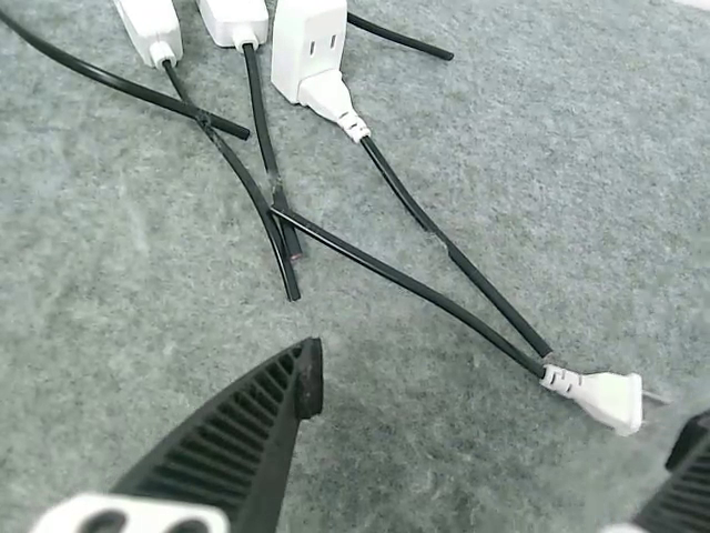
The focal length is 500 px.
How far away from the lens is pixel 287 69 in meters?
0.235

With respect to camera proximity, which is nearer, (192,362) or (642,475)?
(192,362)

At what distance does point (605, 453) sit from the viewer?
0.654 feet

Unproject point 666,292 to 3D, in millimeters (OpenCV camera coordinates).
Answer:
(149, 13, 249)

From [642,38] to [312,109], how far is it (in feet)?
0.885

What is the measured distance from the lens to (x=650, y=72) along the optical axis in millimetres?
343

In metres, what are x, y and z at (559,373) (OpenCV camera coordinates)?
(0.078, 0.043, 0.202)

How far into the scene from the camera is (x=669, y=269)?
25.7cm

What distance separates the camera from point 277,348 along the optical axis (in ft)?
0.614

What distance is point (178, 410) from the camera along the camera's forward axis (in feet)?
0.552

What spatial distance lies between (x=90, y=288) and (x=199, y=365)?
1.92 inches

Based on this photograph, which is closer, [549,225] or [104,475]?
[104,475]

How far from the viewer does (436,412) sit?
190 millimetres

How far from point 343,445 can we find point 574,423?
0.313 ft

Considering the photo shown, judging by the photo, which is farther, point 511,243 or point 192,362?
point 511,243

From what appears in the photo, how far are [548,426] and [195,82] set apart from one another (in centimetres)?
22.0

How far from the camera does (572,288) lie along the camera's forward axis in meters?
0.236
